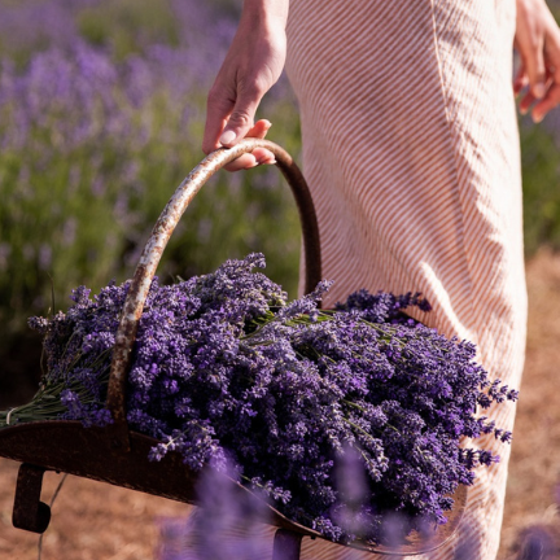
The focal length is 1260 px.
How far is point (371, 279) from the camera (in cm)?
159.2
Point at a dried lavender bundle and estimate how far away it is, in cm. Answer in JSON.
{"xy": [285, 394], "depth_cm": 124.9}
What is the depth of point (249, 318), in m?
1.334
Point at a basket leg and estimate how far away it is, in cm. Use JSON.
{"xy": [30, 501], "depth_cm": 128.4}
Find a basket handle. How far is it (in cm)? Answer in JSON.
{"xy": [167, 231], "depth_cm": 121.6}
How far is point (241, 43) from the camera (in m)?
1.322
